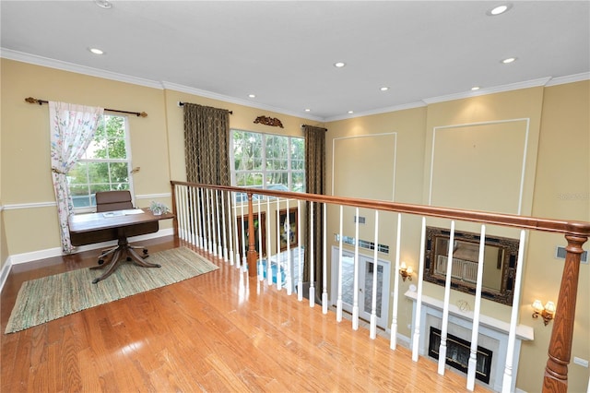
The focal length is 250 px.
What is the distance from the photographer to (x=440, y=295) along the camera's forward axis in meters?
4.81

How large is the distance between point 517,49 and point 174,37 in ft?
12.3

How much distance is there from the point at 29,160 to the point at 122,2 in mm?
2345

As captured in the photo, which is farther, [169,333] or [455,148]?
[455,148]

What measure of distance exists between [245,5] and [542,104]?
4.58 metres

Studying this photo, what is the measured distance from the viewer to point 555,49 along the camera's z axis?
9.09 ft

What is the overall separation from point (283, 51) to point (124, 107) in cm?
248

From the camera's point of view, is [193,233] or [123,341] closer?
[123,341]

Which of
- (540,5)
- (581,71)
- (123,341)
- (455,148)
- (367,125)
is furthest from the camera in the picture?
(367,125)

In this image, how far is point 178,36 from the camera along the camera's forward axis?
8.21ft

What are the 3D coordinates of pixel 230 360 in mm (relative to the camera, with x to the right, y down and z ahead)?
(-398, 1018, 1526)

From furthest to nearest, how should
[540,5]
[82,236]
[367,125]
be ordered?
[367,125] → [82,236] → [540,5]

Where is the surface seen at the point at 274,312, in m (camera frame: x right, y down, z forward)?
(-0.17, 0.95, 2.02)

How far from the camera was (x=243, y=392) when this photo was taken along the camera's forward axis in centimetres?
131

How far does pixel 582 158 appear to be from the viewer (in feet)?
11.6

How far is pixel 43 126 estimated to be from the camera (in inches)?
119

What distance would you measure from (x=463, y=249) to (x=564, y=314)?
4143mm

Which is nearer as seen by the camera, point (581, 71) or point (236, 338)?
point (236, 338)

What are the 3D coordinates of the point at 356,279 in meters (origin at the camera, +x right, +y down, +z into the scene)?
(0.48, 0.64, 1.91)

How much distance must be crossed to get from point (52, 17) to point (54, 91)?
127 centimetres

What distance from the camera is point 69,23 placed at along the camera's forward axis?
2.27 metres

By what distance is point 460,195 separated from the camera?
4.55 meters

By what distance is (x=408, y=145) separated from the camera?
5.34m
